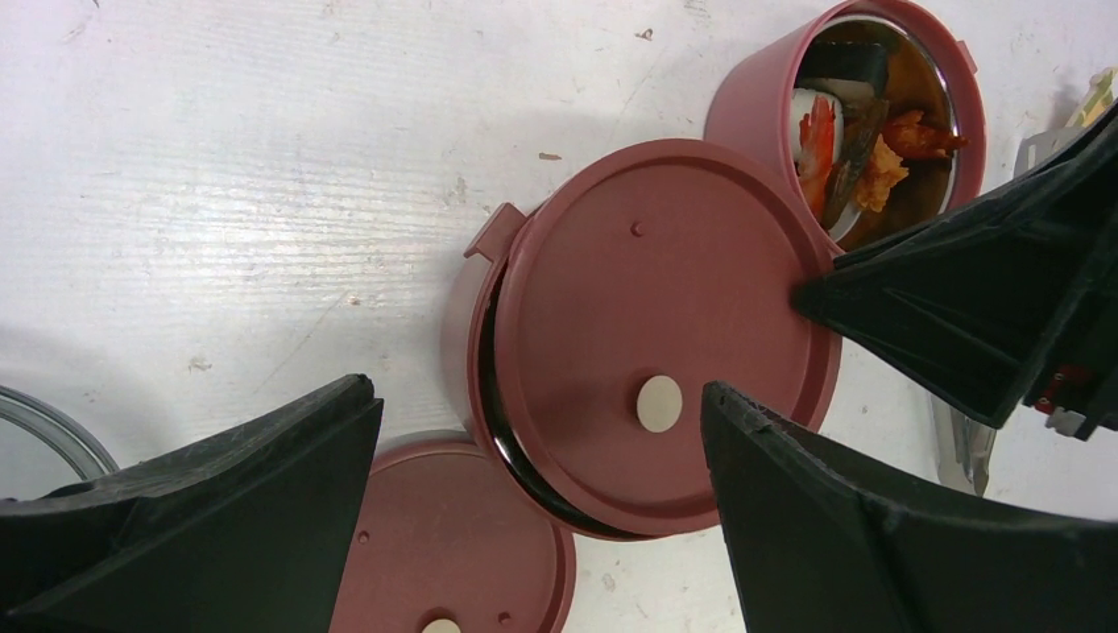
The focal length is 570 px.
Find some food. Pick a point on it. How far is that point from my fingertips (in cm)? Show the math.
Where the fingertips would meet: at (536, 388), depth ≈ 14.9 cm
Food: at (886, 172), depth ≈ 32.7 cm
Ahead = object depth - fingertip depth = 32.7 - 14.9 = 17.8 cm
Right of the fingertips ≈ 19.6 cm
Down from the fingertips ≈ -10.4 cm
Straight-line distance = √(ahead² + right² + down²) = √(17.8² + 19.6² + (-10.4)²) = 28.4 cm
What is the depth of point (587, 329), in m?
0.206
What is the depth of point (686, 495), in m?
0.223
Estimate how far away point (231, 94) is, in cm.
24.9
